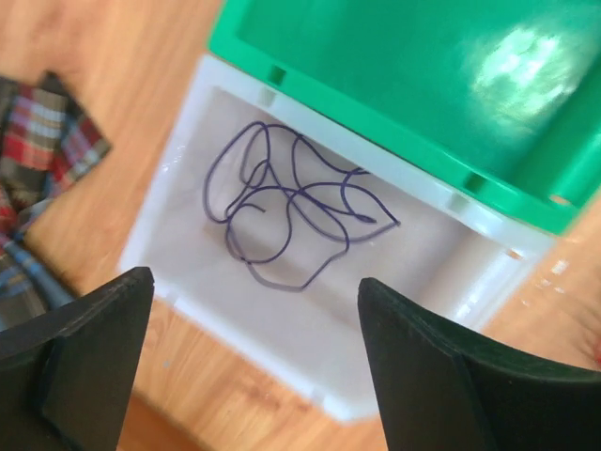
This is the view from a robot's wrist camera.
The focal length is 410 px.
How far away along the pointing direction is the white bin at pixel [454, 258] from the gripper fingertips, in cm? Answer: 5.4
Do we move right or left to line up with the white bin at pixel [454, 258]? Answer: right
